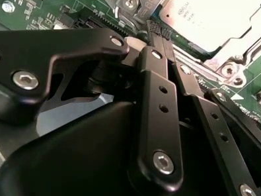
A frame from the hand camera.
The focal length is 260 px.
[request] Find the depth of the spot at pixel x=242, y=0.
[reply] I'd say 128 millimetres.
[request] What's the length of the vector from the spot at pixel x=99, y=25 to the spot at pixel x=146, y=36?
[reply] Roughly 32 millimetres.
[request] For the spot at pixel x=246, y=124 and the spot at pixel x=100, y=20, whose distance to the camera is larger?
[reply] The spot at pixel x=100, y=20 sits farther back.
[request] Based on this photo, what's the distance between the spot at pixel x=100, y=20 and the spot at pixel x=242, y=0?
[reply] About 80 millimetres, straight-line.
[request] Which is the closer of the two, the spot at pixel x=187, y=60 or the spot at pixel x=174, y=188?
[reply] The spot at pixel x=174, y=188 is in front.
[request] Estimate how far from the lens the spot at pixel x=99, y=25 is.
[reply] 157 millimetres, roughly.
